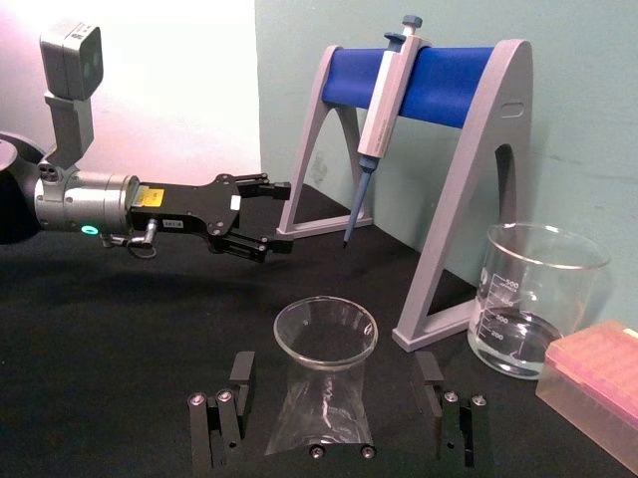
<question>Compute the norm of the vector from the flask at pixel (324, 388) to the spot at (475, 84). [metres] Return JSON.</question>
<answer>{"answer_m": 0.288}</answer>
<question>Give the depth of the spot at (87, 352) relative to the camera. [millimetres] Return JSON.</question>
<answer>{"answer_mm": 359}</answer>
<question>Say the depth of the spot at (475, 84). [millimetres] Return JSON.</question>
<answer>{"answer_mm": 330}</answer>
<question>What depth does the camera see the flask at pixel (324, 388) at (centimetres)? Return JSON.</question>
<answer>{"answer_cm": 16.0}</answer>
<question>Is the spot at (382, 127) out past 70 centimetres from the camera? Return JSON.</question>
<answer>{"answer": false}</answer>
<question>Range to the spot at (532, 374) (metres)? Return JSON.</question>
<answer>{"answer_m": 0.339}</answer>
